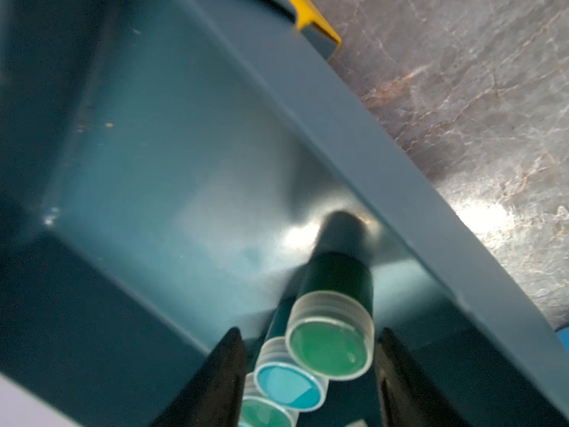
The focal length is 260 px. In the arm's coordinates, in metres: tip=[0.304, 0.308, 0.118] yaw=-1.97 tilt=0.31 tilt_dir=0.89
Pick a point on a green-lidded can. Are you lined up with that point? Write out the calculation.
Green-lidded can: at (330, 348)
Going straight down, the gripper lands at: (311, 336)
Error right in the picture ≈ 0.008 m
Error up in the picture ≈ -0.003 m
Picture right, in the arm's axes = (cos(yaw), sin(yaw)) = (cos(-1.97), sin(-1.97)) = (-0.389, -0.921)
Picture up, in the arm's axes = (-sin(yaw), cos(yaw)) = (0.921, -0.389)
Move = error right × picture right + error up × picture up = 0.008 × (-0.389, -0.921) + (-0.003) × (0.921, -0.389) = (-0.006, -0.006) m
New position = tip + move = (0.304, 0.308) + (-0.006, -0.006) = (0.298, 0.302) m
Length of the move = √((-0.006)² + (-0.006)²) = 0.008 m
Lined up (within 0.02 m)? 0.008 < 0.02, so yes
